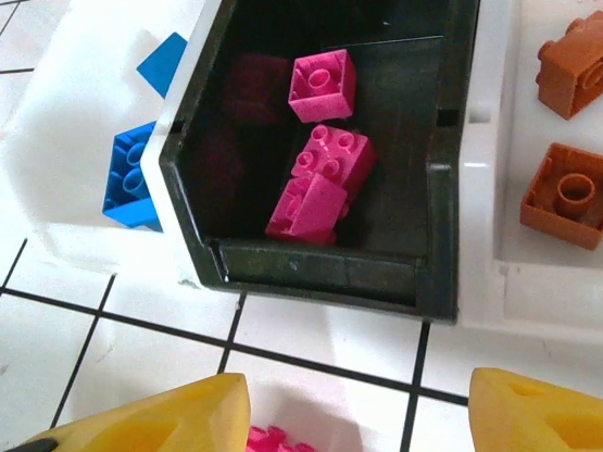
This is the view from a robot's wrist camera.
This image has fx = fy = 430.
<question>A point one quarter of the way from the orange-brown brick at (570, 201) toward the pink brick at (324, 78) lies on which side of the orange-brown brick at (570, 201), right or left?</question>
<answer>left</answer>
<question>If a robot asked for the item further right, in the camera's view, chose wrongly, which did it take, the pink brick at (324, 78) or the orange-brown brick at (570, 201)?</question>
<answer>the pink brick</answer>
<question>Considering only the pink brick at (324, 78) and the orange-brown brick at (570, 201), is the orange-brown brick at (570, 201) in the background or the foreground?</question>
<answer>the foreground</answer>
<question>Which side edge of the frame is the black plastic bin at (404, 24) closest to: right or left?</question>
<answer>right</answer>
<question>With a dark bar growing down from the image's top, would the orange-brown brick at (570, 201) stay uncovered longer than the pink brick at (324, 78)?</question>
<answer>yes</answer>
